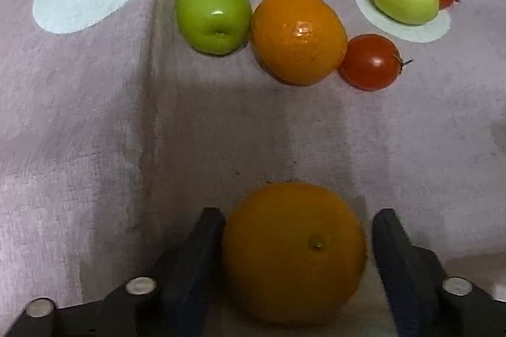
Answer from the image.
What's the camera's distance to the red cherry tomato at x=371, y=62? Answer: Looking through the camera, the red cherry tomato at x=371, y=62 is about 16.3 centimetres away.
